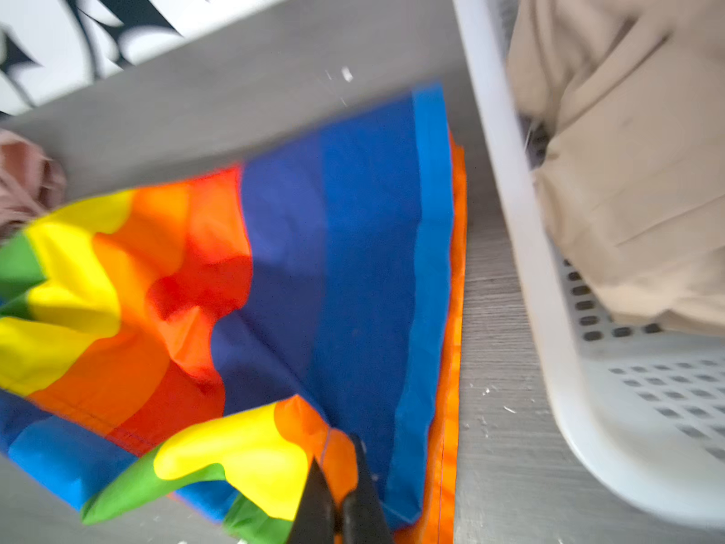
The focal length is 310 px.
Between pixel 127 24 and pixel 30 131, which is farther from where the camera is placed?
pixel 30 131

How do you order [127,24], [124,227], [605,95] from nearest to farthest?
[605,95]
[124,227]
[127,24]

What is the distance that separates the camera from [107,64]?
403 mm

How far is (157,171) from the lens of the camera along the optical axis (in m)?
0.357

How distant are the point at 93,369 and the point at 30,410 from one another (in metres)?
0.048

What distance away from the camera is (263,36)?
329mm

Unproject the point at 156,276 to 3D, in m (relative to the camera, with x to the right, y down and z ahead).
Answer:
(-0.189, 0.004, 0.267)

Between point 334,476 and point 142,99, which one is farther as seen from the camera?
point 142,99

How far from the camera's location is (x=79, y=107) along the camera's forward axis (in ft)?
1.389

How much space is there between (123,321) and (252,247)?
135 mm

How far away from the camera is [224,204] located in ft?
0.920

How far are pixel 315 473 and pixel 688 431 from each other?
0.169 m

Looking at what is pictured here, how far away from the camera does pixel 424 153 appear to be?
23.6cm

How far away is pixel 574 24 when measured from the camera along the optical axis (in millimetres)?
167

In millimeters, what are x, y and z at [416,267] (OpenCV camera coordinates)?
(40, -3, 232)

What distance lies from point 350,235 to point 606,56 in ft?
0.579

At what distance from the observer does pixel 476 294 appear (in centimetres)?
23.4
